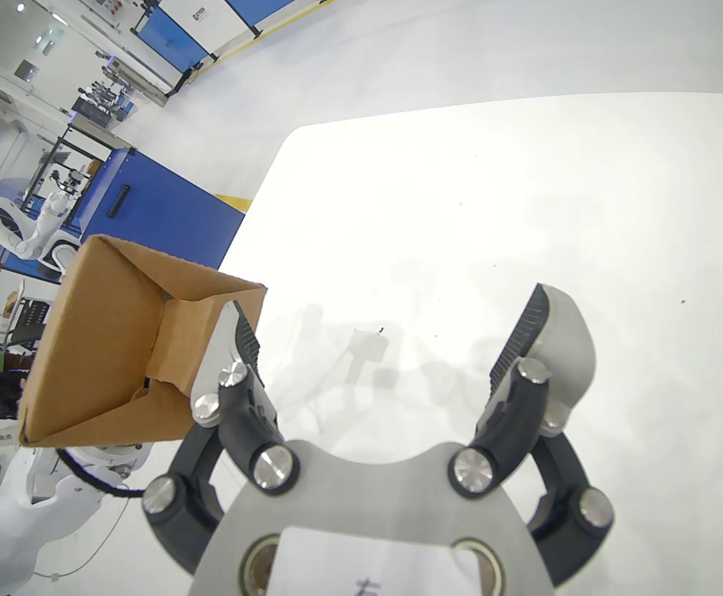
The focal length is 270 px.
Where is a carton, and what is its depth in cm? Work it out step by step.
Pixel: (113, 340)
Edges: (111, 445), (173, 256)
Span in pixels = sqrt((173 - 111)^2 + (445 - 256)^2) = 199 px
Actual span ≈ 8.6 cm
Distance from the camera = focal length * actual span / span in pixels = 270 * 8.6 / 199 = 11.7 cm
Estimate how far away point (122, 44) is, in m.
3.777
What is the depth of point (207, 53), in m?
4.018
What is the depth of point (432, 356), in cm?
32.8
